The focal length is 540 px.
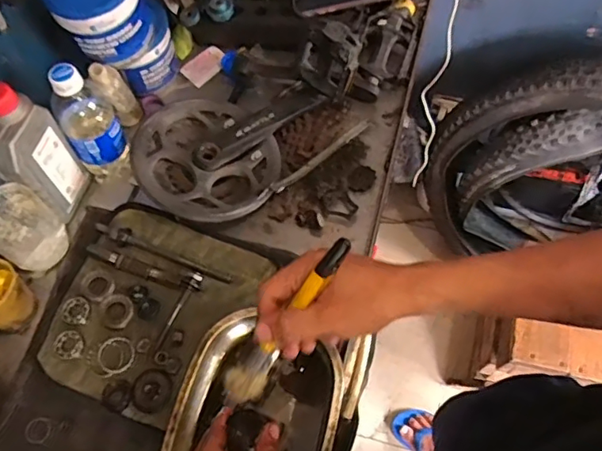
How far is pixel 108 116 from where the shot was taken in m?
0.680

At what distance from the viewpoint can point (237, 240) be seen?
25.78 inches

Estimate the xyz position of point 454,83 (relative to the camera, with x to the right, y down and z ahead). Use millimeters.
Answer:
(372, -345, 1322)

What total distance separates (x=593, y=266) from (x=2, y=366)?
0.597 meters

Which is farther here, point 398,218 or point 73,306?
point 398,218

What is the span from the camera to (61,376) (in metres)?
0.585

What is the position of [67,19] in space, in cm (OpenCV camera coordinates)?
(-25.5, -22.6, 59.6)

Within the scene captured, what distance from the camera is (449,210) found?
1.323 meters

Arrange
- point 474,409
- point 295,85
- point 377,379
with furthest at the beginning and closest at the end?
point 377,379, point 295,85, point 474,409

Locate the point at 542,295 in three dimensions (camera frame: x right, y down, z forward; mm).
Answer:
(185, 54, 416)

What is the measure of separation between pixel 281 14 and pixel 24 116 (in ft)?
1.189

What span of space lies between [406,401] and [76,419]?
97.1 centimetres

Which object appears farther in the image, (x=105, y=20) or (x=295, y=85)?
(x=295, y=85)

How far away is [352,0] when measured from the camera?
71.7cm

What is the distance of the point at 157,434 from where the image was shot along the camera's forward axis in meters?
0.560

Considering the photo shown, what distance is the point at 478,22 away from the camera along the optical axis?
1157 millimetres

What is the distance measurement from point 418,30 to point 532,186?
33.33 inches

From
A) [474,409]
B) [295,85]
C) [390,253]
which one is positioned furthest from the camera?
[390,253]

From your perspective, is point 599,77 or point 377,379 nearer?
point 599,77

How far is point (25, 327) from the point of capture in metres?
0.616

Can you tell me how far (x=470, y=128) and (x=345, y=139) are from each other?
561 mm

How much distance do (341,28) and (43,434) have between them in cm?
54.6

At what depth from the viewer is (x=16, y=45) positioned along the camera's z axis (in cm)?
60.0
